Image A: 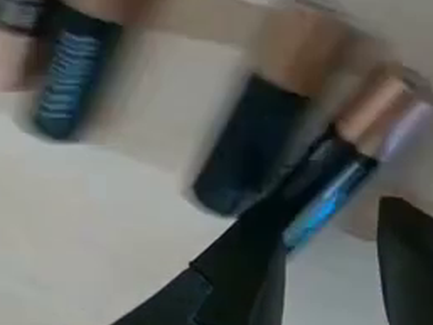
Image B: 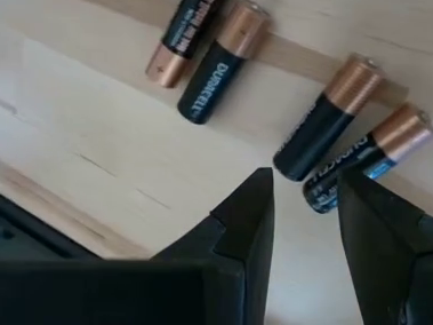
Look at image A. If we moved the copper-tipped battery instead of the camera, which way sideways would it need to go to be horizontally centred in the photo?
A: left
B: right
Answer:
A
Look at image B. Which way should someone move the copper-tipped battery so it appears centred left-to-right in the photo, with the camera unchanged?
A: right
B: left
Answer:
B
